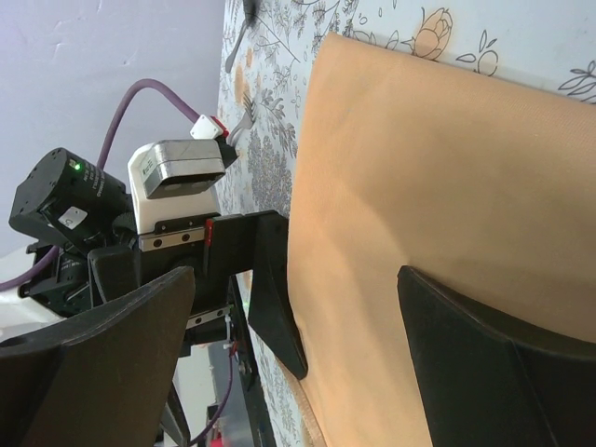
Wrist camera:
the cloth at (x=452, y=172) forward separation from the fingertips along the gripper's pointing direction ... 12mm
lateral gap from the fingertips to the cloth at (x=452, y=172) ... Right 53mm
